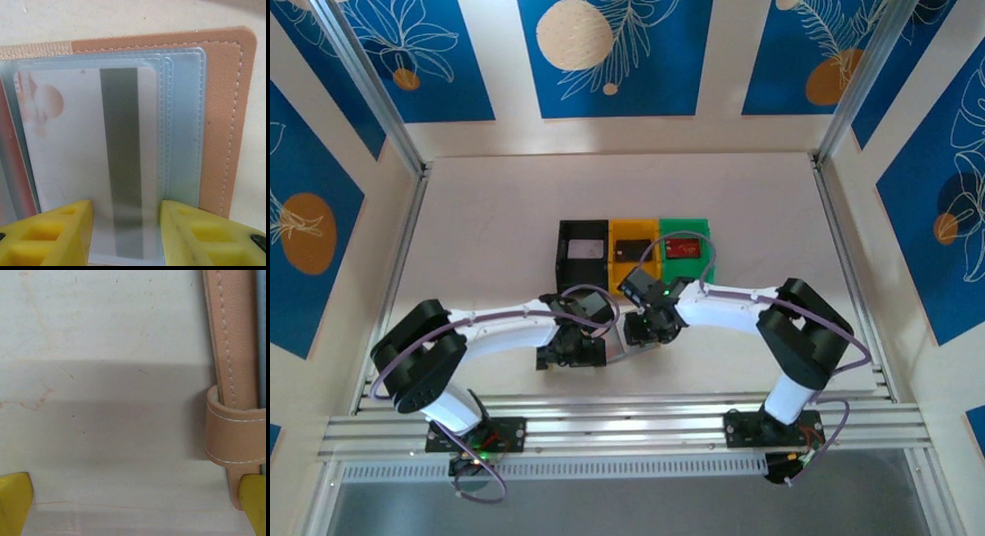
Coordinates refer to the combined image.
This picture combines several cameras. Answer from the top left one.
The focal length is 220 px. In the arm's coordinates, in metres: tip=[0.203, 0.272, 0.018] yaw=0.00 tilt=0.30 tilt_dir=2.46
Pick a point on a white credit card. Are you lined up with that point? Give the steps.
White credit card: pixel (75, 166)
Spot straight below the gripper: (127, 208)
Gap right in the picture ≈ -0.022 m
Gap up in the picture ≈ 0.018 m
Picture right, in the arm's axes = (cos(yaw), sin(yaw)) = (cos(0.00), sin(0.00)) = (1.000, 0.000)
Picture up, in the arm's axes = (-sin(yaw), cos(yaw)) = (0.000, 1.000)
Move = gap right × picture right + gap up × picture up = -0.022 × (1.000, 0.000) + 0.018 × (0.000, 1.000) = (-0.022, 0.018) m
Goal = tip + move = (0.203, 0.272) + (-0.022, 0.018) = (0.181, 0.290) m
Distance to move = √((-0.022)² + 0.018²) = 0.028 m
Lined up (within 0.02 m)? 0.028 ≥ 0.02, so no
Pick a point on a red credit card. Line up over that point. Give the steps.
Red credit card: pixel (0, 144)
Spot straight below the gripper: (127, 208)
Gap right in the picture ≈ -0.061 m
Gap up in the picture ≈ 0.024 m
Picture right, in the arm's axes = (cos(yaw), sin(yaw)) = (cos(0.00), sin(0.00)) = (1.000, 0.000)
Picture up, in the arm's axes = (-sin(yaw), cos(yaw)) = (0.000, 1.000)
Move = gap right × picture right + gap up × picture up = -0.061 × (1.000, 0.000) + 0.024 × (0.000, 1.000) = (-0.061, 0.024) m
Goal = tip + move = (0.203, 0.272) + (-0.061, 0.024) = (0.142, 0.296) m
Distance to move = √((-0.061)² + 0.024²) = 0.066 m
Already lined up (within 0.02 m)? 0.066 ≥ 0.02, so no
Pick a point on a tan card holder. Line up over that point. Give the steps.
Tan card holder: pixel (224, 110)
Spot straight below the gripper: (127, 208)
Gap right in the picture ≈ 0.035 m
Gap up in the picture ≈ 0.045 m
Picture right, in the arm's axes = (cos(yaw), sin(yaw)) = (cos(0.00), sin(0.00)) = (1.000, 0.000)
Picture up, in the arm's axes = (-sin(yaw), cos(yaw)) = (0.000, 1.000)
Move = gap right × picture right + gap up × picture up = 0.035 × (1.000, 0.000) + 0.045 × (0.000, 1.000) = (0.035, 0.045) m
Goal = tip + move = (0.203, 0.272) + (0.035, 0.045) = (0.238, 0.317) m
Distance to move = √(0.035² + 0.045²) = 0.057 m
Already lined up (within 0.02 m)? 0.057 ≥ 0.02, so no
